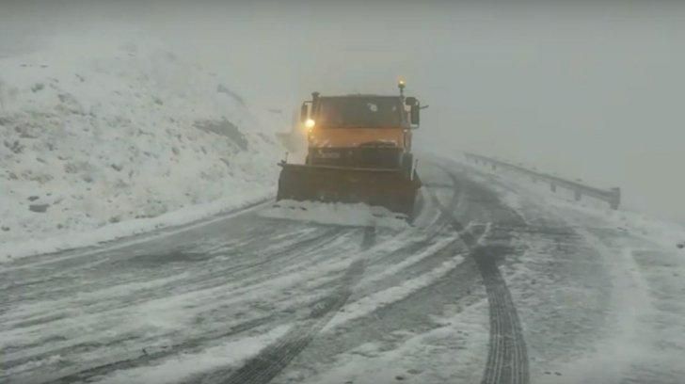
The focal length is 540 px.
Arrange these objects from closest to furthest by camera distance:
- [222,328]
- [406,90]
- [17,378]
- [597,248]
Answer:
[17,378]
[222,328]
[597,248]
[406,90]

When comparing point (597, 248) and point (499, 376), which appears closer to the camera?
point (499, 376)

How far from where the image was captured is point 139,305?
16.4ft

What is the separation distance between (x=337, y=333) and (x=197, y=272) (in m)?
2.51

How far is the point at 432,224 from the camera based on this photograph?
32.4 ft

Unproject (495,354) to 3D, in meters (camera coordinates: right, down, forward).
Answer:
(1.14, 1.22, 4.03)

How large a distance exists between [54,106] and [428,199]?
9.52 meters

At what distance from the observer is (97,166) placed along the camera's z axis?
12047mm

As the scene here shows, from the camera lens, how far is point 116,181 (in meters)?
11.8

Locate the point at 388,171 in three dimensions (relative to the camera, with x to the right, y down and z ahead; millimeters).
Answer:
(836, -371, 9859)

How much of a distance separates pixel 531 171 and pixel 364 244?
12724mm

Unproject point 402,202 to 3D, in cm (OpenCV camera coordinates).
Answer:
(108, 20, 976)

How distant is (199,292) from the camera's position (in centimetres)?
546

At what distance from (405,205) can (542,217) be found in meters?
3.42

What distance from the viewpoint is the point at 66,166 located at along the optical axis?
11.5 metres

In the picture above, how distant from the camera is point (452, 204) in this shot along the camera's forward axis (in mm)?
12680

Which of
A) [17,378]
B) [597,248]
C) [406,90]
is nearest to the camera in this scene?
[17,378]

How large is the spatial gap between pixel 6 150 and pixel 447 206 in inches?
373

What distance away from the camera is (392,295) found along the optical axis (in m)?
5.48

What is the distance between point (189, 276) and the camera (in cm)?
609

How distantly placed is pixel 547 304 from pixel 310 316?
236 centimetres

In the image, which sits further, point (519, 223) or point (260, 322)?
point (519, 223)

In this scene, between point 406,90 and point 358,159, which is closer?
point 358,159
